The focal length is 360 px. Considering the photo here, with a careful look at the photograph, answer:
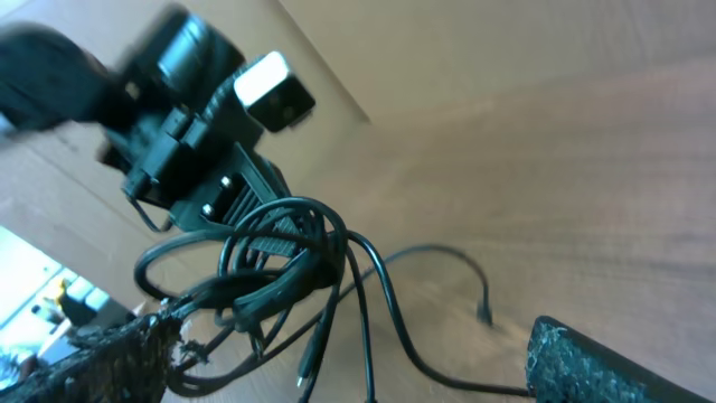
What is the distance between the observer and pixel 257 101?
0.235 m

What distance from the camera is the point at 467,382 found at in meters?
0.320

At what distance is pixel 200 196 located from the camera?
0.229 meters

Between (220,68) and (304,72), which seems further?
(304,72)

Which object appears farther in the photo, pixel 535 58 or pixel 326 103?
pixel 326 103

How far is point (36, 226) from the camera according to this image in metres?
0.732

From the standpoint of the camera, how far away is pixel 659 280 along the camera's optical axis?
27.5cm

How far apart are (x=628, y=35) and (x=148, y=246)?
0.952 metres

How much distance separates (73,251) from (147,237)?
0.140m

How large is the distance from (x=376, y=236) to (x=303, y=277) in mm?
430

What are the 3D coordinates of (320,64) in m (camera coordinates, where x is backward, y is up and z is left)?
(-1.005, 0.376, 0.095)

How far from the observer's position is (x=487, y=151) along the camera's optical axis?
543 millimetres

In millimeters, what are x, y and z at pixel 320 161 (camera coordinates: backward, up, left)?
(-1045, 109, 99)

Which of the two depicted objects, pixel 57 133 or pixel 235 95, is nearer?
pixel 235 95

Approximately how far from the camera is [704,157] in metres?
0.318

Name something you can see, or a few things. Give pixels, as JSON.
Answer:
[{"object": "loose strand", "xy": [448, 252]}]

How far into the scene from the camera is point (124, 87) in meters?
0.264

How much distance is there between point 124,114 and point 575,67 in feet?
1.834
